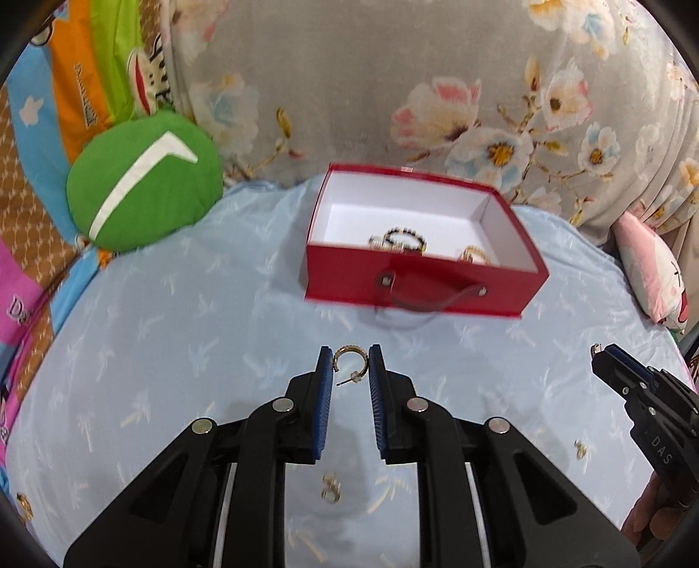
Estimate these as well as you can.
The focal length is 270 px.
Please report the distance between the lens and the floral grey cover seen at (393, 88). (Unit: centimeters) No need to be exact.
I'd estimate 40 cm.

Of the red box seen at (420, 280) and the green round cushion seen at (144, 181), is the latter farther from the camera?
yes

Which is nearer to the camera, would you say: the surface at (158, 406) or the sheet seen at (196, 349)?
The surface at (158, 406) is nearer the lens.

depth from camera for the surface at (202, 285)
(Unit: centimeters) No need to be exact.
The surface at (202, 285) sits about 35 cm away.

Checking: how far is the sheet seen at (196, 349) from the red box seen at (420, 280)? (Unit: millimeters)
approx 277 mm

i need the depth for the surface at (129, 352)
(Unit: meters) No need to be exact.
The surface at (129, 352) sits about 0.25 m away.

